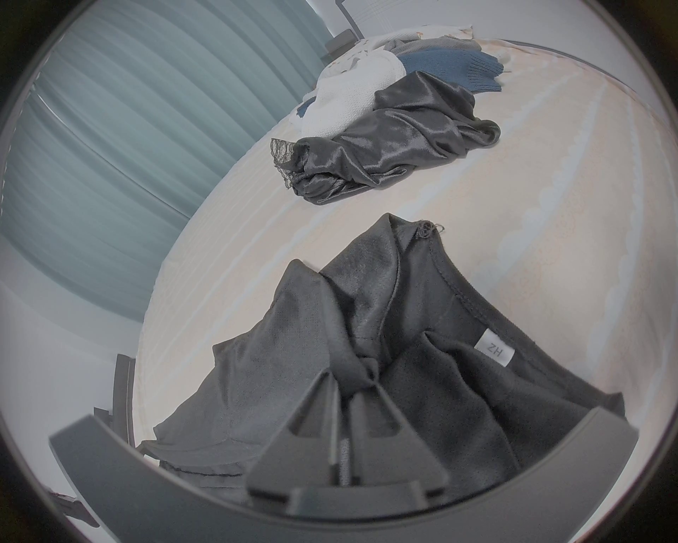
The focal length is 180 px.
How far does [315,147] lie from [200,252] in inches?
16.79

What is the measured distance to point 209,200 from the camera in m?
0.746

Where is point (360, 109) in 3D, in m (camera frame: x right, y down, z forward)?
(0.024, -0.181, 0.163)

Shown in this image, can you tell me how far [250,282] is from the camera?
21.3 centimetres

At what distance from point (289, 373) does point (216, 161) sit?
1499mm

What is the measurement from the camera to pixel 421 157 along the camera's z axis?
0.137 m

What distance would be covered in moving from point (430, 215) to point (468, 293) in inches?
2.61

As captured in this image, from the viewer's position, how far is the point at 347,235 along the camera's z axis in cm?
16.1

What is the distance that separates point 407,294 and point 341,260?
0.177 feet

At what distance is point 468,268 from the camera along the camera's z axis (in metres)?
0.098

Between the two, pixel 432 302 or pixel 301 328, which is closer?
pixel 432 302

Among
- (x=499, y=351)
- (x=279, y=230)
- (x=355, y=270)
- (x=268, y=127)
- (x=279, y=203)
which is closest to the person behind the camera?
(x=499, y=351)

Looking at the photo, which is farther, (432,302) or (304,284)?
(304,284)

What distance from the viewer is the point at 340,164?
0.550ft

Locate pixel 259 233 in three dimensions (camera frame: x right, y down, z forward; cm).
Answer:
(-11.7, -5.6, 25.5)

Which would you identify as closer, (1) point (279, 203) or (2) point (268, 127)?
(1) point (279, 203)

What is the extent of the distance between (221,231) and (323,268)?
36.0 centimetres

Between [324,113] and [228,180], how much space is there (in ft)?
2.385

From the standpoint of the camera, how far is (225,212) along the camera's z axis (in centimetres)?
42.5

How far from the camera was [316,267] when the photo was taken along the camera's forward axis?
0.533ft

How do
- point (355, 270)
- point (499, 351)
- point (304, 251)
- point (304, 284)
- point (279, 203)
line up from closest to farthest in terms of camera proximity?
point (499, 351), point (355, 270), point (304, 284), point (304, 251), point (279, 203)

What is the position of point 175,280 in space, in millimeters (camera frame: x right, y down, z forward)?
(-558, 31, 496)

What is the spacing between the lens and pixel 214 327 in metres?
0.219
